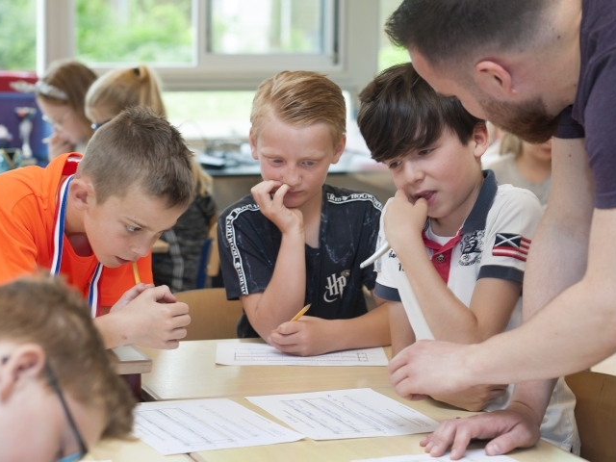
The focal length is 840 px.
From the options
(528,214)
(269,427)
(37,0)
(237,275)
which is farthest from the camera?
(37,0)

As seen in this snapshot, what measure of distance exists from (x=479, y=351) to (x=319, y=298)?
0.85m

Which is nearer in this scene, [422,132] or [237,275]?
[422,132]

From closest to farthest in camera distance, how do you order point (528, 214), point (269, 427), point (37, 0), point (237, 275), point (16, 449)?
point (16, 449) < point (269, 427) < point (528, 214) < point (237, 275) < point (37, 0)

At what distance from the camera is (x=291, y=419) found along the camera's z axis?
1.29 meters

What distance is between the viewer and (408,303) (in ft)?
5.08

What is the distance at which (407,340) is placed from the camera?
160 cm

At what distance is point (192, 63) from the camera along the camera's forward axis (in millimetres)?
4634

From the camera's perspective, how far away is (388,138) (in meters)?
1.55

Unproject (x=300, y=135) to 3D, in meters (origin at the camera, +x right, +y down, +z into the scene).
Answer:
(-0.02, -0.21, 1.82)

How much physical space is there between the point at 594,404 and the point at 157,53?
3620 millimetres

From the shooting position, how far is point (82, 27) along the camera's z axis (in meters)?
4.47

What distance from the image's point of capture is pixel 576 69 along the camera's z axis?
1.02 meters

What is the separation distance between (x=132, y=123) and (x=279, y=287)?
451 millimetres

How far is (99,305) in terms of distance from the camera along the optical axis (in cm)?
170

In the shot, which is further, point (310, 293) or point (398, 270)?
point (310, 293)

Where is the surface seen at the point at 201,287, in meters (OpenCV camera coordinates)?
(-0.37, 0.20, 2.98)

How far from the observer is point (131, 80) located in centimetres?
325

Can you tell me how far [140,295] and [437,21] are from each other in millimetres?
740

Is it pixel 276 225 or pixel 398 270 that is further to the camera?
pixel 276 225

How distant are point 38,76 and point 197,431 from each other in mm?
3415

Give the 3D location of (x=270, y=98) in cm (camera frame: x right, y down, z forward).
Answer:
(-8, -29, 185)

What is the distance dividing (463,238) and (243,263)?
0.51m
